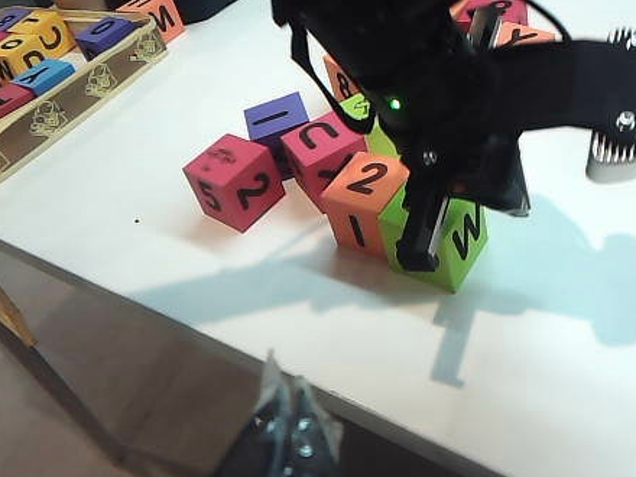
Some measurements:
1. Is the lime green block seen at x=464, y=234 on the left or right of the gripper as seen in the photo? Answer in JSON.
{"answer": "right"}
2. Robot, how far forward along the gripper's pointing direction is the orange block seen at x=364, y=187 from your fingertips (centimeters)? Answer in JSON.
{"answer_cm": 30.2}
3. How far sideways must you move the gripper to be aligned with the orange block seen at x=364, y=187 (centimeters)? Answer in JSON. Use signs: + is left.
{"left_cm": -1.3}
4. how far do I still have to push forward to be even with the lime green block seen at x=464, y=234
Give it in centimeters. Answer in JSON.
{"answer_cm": 26.1}
